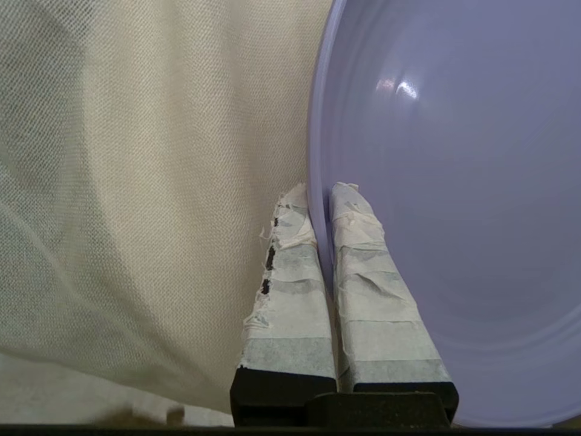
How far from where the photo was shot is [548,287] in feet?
0.60

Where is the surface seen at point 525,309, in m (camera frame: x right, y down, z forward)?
(0.112, 0.044, 0.184)

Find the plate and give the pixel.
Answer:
(495, 200)

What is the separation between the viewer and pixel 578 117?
0.568ft

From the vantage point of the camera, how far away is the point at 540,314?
0.19 meters

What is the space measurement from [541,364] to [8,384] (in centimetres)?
60.4

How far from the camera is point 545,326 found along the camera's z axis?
0.19 metres

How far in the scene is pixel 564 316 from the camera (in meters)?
0.18

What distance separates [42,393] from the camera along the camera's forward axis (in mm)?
515

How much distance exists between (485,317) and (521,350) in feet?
0.09

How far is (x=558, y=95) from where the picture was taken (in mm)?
169

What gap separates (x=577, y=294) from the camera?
0.18 meters

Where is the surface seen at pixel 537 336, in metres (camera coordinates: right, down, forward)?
(0.118, 0.057, 0.185)
